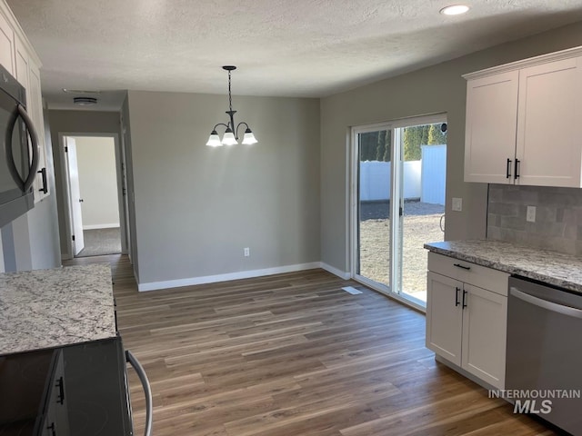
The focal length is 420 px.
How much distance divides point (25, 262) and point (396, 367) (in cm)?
331

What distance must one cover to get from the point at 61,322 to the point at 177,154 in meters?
3.94

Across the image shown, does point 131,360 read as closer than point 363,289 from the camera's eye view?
Yes

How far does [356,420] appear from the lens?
258 centimetres

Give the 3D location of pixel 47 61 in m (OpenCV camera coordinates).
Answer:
(-2.05, -1.32, 3.53)

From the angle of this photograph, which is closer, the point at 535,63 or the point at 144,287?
the point at 535,63

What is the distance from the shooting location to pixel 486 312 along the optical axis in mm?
2721

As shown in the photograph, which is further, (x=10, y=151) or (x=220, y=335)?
(x=220, y=335)

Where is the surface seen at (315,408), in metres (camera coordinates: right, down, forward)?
(0.16, 1.23, 2.71)

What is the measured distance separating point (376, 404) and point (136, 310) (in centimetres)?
291

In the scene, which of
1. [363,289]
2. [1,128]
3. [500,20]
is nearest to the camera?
[1,128]

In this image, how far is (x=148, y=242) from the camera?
5230 mm

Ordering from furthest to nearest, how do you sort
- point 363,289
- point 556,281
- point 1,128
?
1. point 363,289
2. point 556,281
3. point 1,128

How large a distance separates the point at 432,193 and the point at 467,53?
4.33ft

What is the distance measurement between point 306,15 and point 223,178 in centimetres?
322

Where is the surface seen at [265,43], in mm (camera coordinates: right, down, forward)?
(-186, -1299, 3109)

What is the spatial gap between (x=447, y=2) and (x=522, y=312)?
1831 millimetres

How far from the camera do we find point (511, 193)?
10.5ft

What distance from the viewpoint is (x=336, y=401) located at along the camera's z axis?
2.78m

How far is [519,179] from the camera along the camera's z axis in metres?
2.80

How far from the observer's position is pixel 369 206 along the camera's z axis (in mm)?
5250

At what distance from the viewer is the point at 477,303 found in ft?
9.11

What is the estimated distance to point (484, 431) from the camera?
96.5 inches
